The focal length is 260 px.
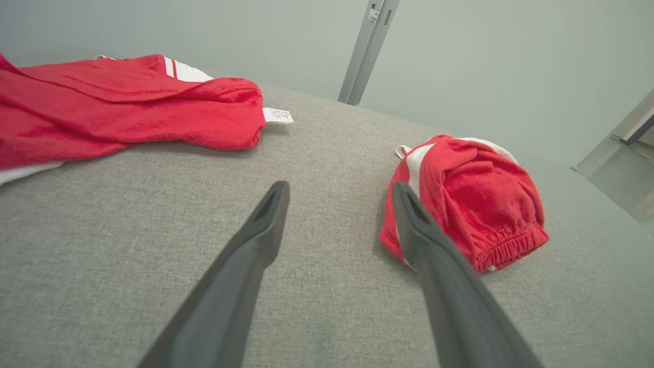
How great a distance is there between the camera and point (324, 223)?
0.213 metres

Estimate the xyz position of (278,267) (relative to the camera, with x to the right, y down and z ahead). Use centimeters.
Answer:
(-3.3, 5.7, 17.6)

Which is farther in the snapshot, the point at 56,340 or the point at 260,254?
the point at 56,340

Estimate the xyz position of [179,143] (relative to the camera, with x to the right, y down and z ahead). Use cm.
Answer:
(-13.5, -3.7, 23.0)

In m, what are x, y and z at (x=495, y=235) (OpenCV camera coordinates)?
(0.127, 0.039, 0.191)

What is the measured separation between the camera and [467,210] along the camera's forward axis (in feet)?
0.653

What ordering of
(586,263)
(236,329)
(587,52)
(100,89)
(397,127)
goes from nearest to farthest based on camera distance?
(236,329) < (100,89) < (586,263) < (397,127) < (587,52)

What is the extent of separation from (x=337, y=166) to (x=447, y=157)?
0.371 ft

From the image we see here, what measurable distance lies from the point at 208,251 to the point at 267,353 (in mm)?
73

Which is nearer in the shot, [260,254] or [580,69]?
[260,254]

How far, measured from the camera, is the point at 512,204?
0.621 ft

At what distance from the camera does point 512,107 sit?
2.620 ft

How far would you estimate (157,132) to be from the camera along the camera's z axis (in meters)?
0.208

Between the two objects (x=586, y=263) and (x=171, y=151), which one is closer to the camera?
(x=171, y=151)

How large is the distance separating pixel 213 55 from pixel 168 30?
4.52 inches

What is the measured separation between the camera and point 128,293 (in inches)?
5.61

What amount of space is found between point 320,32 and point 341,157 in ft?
1.601

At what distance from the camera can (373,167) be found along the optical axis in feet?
0.948

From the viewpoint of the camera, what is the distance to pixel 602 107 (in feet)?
2.635

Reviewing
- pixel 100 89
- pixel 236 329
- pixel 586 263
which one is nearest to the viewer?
pixel 236 329

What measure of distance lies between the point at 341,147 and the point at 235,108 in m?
0.124

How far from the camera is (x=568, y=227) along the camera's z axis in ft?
1.061

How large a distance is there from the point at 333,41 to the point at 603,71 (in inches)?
33.26
